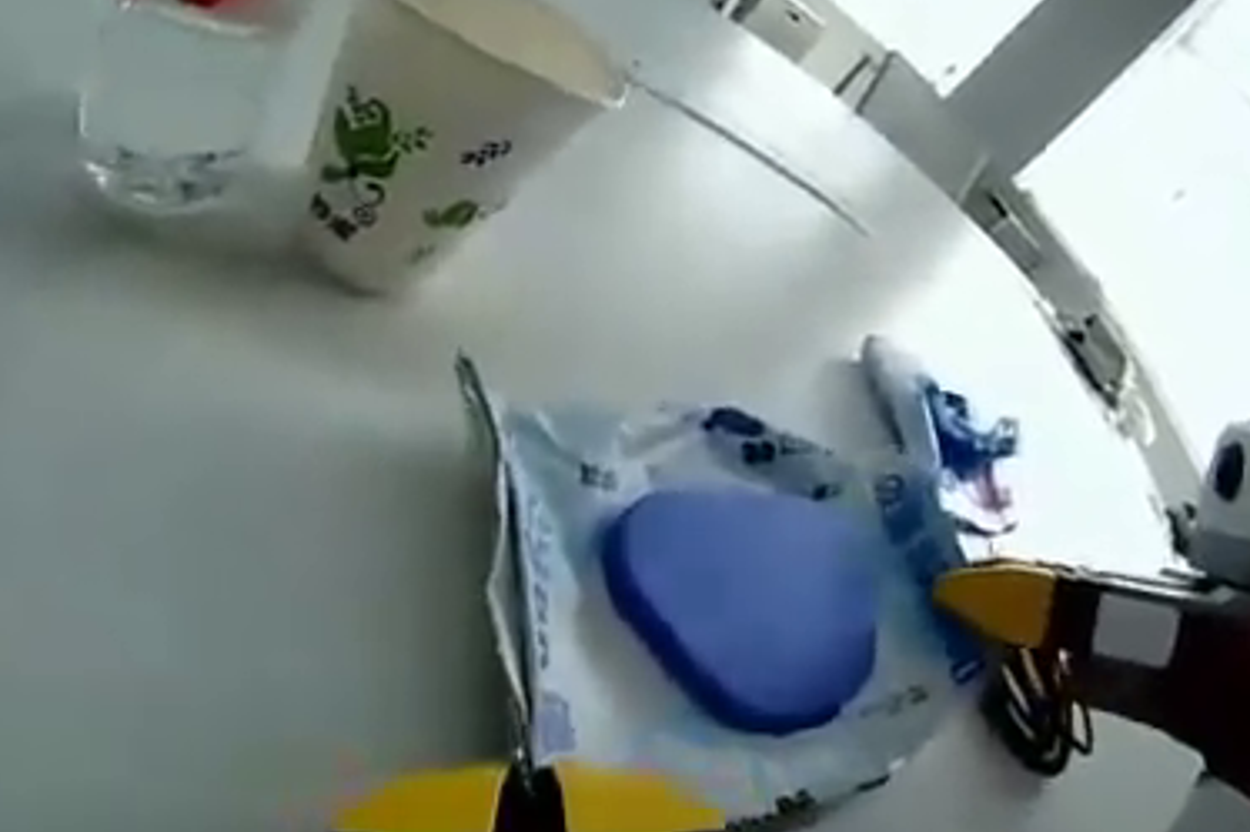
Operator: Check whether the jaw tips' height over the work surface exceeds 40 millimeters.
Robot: No
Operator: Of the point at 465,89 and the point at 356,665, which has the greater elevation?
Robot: The point at 465,89
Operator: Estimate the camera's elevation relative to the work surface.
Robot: 132 millimeters
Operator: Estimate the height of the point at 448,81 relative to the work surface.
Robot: 69 millimeters
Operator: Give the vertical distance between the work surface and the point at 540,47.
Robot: 70 millimeters
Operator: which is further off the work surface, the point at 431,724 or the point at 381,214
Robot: The point at 381,214
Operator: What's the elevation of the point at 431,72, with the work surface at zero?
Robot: 69 millimeters
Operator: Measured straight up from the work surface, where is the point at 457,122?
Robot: 61 millimeters
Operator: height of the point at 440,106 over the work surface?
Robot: 63 millimeters
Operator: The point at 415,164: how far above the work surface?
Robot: 46 millimeters
